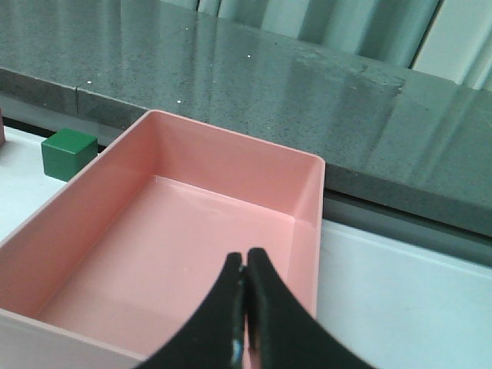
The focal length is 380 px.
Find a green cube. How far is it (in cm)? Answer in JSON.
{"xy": [67, 151], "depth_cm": 47.6}
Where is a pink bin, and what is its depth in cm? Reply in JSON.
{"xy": [120, 257], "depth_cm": 41.4}
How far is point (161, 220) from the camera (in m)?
0.475
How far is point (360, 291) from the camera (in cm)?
45.2
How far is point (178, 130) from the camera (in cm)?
50.2
